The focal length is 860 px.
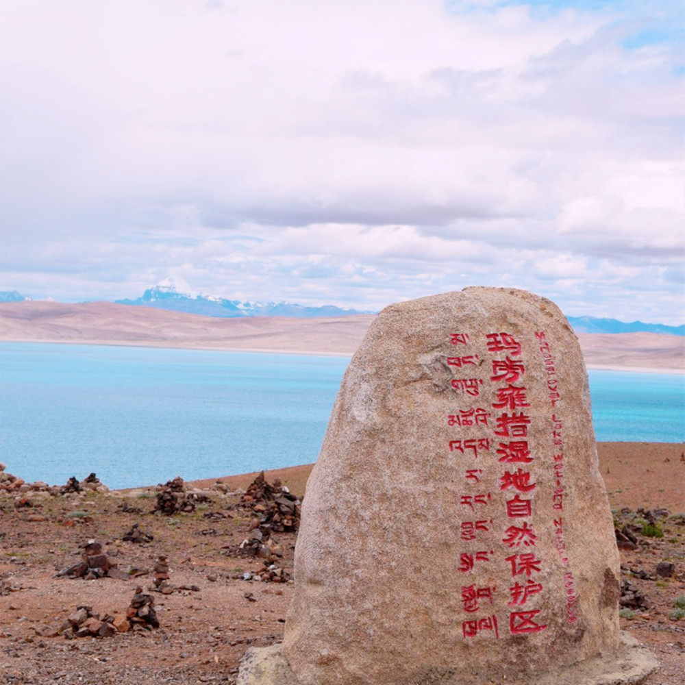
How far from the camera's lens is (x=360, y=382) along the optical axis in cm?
742

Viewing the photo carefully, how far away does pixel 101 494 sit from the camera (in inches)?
749

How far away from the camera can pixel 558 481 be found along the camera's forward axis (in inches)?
299

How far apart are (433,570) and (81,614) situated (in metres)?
4.18

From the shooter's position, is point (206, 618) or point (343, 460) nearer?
point (343, 460)

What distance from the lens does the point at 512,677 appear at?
7.23 meters

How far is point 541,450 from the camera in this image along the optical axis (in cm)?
752

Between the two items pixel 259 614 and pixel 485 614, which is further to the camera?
pixel 259 614

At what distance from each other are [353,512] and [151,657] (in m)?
2.84

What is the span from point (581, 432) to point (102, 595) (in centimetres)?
610

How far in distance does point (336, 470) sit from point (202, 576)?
5375 mm

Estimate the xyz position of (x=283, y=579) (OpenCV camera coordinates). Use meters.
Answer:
(-0.82, 3.29, 11.98)

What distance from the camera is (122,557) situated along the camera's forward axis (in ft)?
41.8

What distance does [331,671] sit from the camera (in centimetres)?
712

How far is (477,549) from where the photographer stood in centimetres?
720

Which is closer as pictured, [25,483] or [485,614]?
[485,614]

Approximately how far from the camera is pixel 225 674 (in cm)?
791

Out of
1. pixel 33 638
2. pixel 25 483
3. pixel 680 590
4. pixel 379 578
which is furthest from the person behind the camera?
pixel 25 483

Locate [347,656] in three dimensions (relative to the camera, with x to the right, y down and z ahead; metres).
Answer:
(0.04, 2.59, 7.09)

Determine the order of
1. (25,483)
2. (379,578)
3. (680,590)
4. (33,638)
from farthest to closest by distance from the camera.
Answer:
(25,483), (680,590), (33,638), (379,578)

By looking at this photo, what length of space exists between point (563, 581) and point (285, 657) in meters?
2.49

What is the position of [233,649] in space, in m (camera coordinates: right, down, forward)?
(-1.09, 3.07, 8.62)

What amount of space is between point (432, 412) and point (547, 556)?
1605mm
